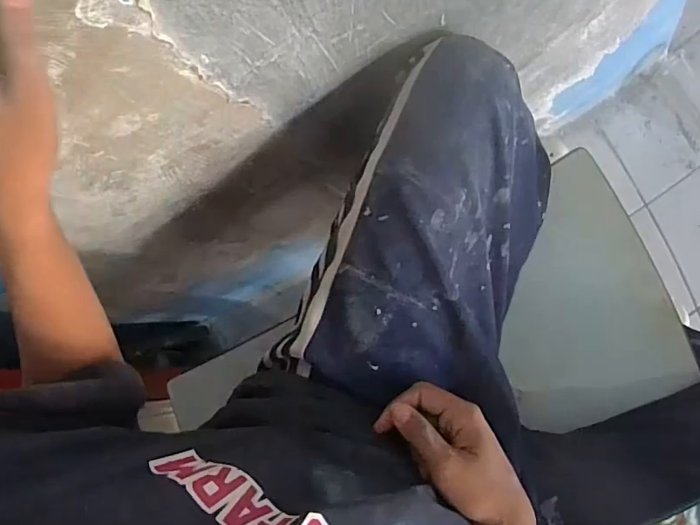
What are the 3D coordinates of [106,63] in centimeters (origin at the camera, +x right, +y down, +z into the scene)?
(-15.4, -13.2, 30.8)

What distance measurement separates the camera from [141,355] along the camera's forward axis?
79.9 cm

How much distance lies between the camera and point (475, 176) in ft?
1.383

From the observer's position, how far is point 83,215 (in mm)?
459

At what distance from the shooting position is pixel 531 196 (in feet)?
1.635

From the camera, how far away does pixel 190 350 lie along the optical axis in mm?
919

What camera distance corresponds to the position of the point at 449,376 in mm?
443

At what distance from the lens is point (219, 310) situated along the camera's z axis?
102.3 centimetres

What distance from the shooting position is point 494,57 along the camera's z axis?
17.15 inches

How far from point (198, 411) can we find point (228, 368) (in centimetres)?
6.8

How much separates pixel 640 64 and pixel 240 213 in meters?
0.771

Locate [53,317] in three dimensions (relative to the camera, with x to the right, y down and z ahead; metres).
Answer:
(-0.188, 0.038, 0.306)

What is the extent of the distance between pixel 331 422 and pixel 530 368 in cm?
23.7

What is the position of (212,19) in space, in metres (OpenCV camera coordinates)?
(-0.085, -0.162, 0.323)

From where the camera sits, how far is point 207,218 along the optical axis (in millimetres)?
613
